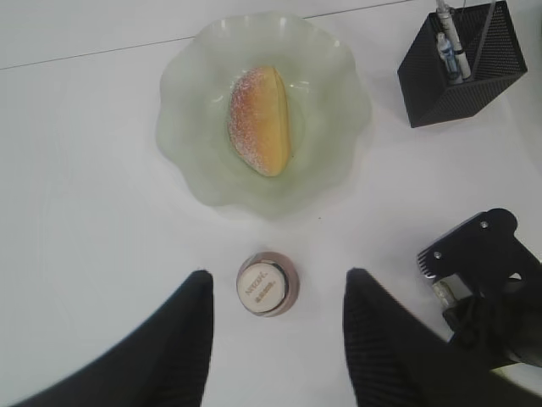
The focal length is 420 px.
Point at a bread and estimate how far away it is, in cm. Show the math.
Position in the image: (259, 119)
Edge pixels: (252, 68), (264, 176)
Apparent size = sqrt((264 - 252)^2 + (176 - 68)^2) = 109 px
Real size ≈ 11.3 cm
Depth = focal length * real size / apparent size = 420 * 11.3 / 109 = 43.5 cm
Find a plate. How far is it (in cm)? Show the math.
Position in the image: (338, 103)
Edge pixels: (160, 91), (360, 133)
Apparent size = sqrt((360 - 160)^2 + (133 - 91)^2) = 204 px
Real size ≈ 21.0 cm
Depth = focal length * real size / apparent size = 420 * 21.0 / 204 = 43.2 cm
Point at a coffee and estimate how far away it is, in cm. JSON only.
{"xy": [266, 285], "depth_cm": 28.0}
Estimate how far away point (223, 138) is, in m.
0.470
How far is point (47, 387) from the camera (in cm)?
43.6
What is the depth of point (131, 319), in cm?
44.4
